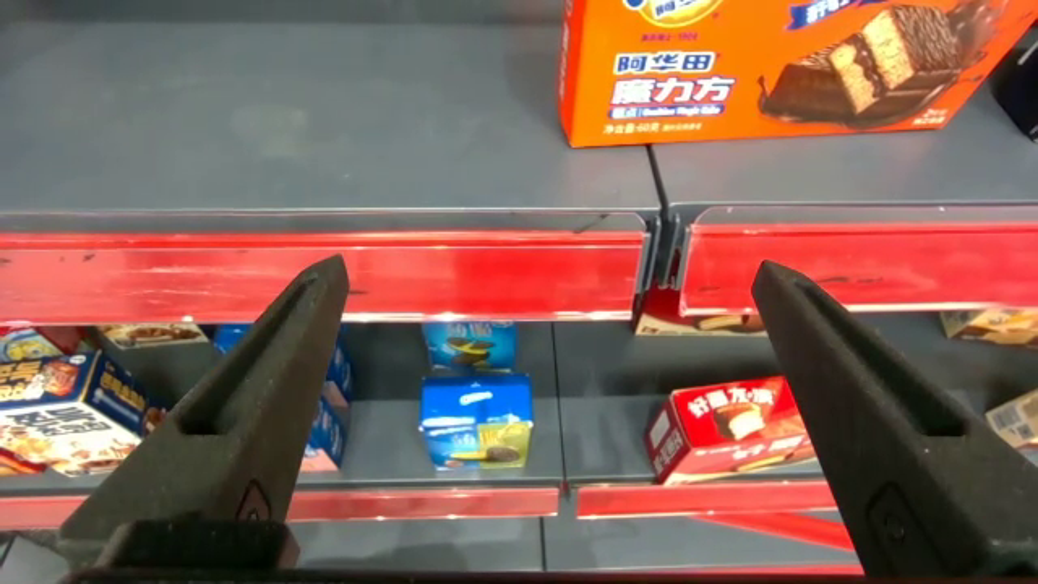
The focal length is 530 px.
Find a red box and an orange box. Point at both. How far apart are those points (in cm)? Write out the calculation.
Red box: pixel (725, 430), depth ≈ 48.6 cm
Orange box: pixel (686, 70), depth ≈ 21.2 cm
Offset in the image plane ≈ 24.9 cm
Depth offset = 48.6 − 21.2 = 27.4 cm
Distance = √(offset in the image plane² + depth offset²) = √(24.9² + 27.4²) = 37.0 cm
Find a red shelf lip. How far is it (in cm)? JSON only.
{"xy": [419, 503], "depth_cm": 57.0}
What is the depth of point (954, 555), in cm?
6.7
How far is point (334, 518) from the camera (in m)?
0.587
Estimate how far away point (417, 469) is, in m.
0.566
